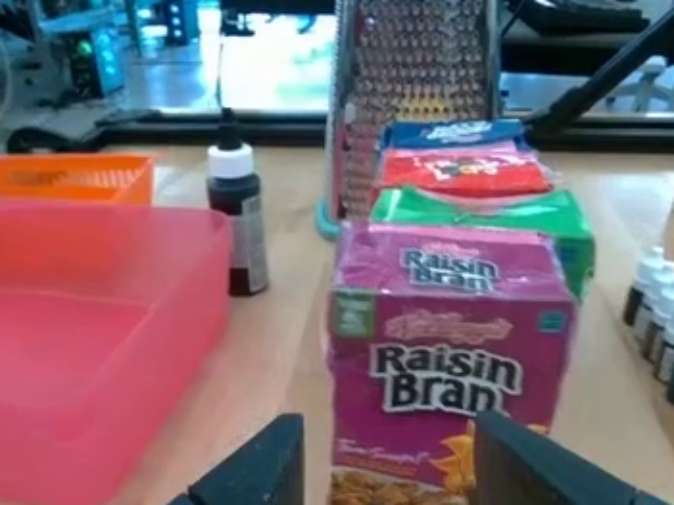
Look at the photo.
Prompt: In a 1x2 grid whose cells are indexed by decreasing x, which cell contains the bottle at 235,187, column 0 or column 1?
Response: Column 1

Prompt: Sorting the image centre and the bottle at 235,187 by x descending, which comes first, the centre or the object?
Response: The centre

